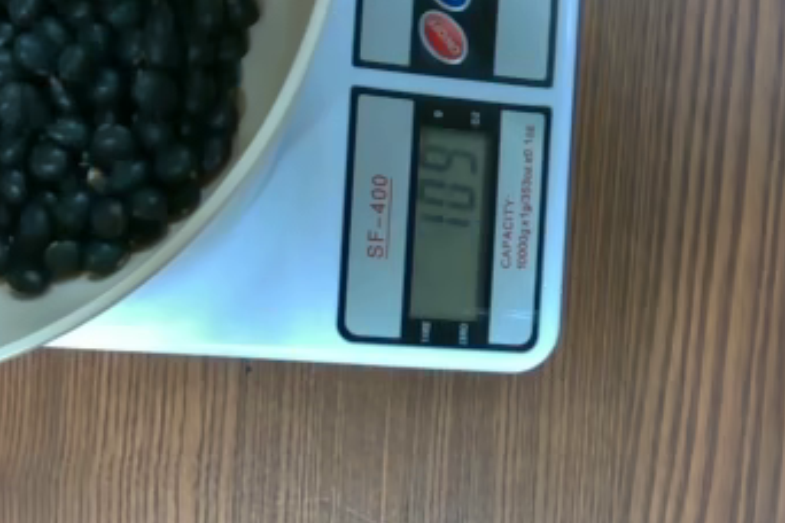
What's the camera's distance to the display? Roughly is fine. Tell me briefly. Close to 20 centimetres.
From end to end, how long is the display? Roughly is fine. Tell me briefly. 5 centimetres end to end.
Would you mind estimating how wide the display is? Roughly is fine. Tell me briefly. Roughly 2 centimetres.
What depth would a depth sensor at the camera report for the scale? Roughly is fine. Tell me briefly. 20 centimetres.
